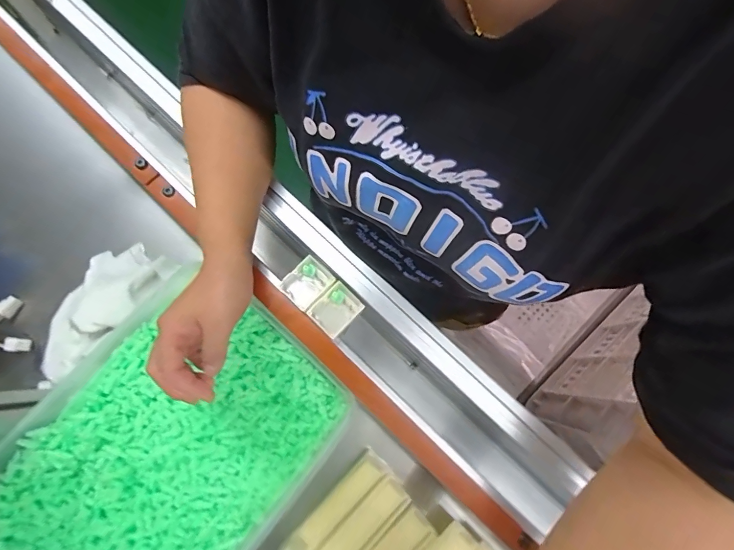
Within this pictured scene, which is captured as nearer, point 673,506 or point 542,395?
point 673,506

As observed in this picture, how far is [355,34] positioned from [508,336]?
2.512 feet

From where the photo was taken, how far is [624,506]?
251 millimetres

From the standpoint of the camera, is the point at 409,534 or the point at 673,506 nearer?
the point at 673,506

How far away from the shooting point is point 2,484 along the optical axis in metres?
0.369

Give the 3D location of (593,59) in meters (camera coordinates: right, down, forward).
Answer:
(0.094, -0.089, 0.156)

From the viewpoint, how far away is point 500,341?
0.831 meters

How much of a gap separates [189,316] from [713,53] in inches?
12.96

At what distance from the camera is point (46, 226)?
0.934 metres

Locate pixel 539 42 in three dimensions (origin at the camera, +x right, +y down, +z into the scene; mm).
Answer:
(74, -100, 161)

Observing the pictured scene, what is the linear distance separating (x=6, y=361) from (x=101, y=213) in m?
0.788

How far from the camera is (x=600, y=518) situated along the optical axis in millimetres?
259

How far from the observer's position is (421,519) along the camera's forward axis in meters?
0.426

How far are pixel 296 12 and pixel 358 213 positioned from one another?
0.133m

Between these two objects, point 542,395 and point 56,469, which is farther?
point 542,395

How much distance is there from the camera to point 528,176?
0.664ft

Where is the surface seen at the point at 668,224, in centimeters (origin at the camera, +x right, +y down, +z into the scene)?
(14.1, -2.4, 17.6)

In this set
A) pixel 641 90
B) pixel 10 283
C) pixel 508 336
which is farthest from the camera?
pixel 508 336

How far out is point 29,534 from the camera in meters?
0.364

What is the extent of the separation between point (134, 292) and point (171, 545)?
276mm

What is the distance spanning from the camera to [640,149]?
0.544 feet

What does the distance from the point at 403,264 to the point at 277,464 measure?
0.821 feet

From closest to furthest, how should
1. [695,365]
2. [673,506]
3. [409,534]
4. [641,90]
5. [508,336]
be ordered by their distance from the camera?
[641,90] → [695,365] → [673,506] → [409,534] → [508,336]
